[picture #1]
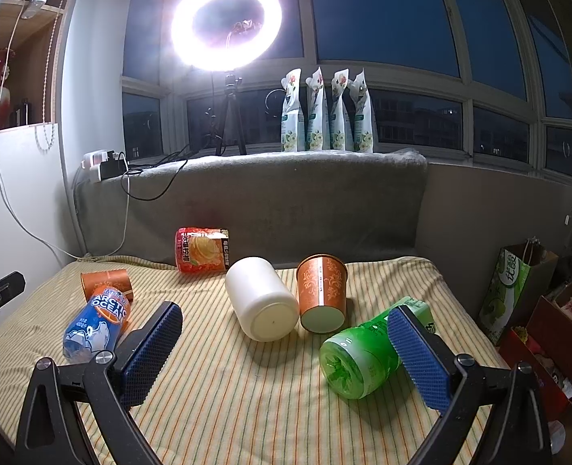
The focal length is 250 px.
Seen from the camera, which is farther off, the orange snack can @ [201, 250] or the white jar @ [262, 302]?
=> the orange snack can
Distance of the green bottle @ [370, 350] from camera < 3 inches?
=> no
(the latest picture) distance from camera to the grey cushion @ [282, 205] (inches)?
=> 18 inches
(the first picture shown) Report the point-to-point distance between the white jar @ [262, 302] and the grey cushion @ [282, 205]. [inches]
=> 10 inches
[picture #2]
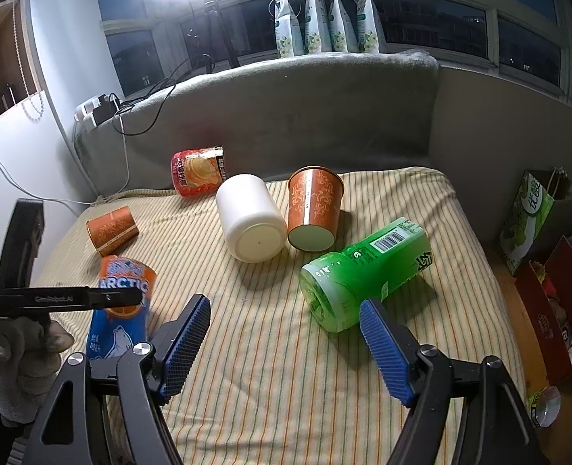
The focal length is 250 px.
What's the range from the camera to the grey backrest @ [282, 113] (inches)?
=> 16 inches
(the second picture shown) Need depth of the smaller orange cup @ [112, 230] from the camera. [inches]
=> 13 inches
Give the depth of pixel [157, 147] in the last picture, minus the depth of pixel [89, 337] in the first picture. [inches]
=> 10 inches
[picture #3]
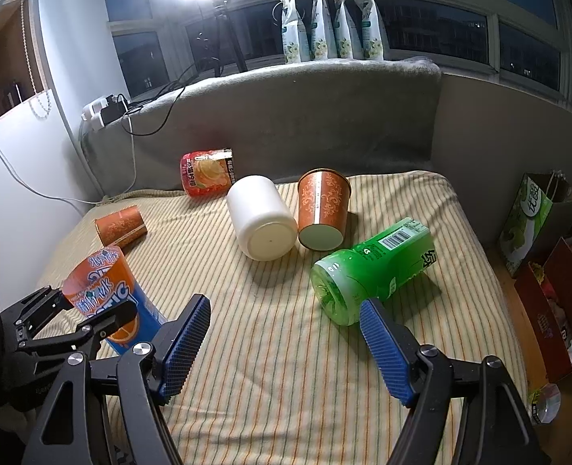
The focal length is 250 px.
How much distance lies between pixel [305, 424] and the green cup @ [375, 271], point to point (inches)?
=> 6 inches
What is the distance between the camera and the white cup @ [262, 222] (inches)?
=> 10 inches
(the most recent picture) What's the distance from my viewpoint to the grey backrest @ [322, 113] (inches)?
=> 16 inches
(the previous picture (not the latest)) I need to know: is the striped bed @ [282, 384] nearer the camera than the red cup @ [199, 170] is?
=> yes
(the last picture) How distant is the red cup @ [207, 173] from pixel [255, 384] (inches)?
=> 13 inches
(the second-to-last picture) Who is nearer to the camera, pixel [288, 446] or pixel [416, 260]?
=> pixel [288, 446]
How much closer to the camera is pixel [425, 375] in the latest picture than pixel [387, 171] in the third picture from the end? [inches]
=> 14 inches
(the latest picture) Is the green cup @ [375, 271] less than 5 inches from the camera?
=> no
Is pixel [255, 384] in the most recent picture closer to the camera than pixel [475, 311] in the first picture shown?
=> yes
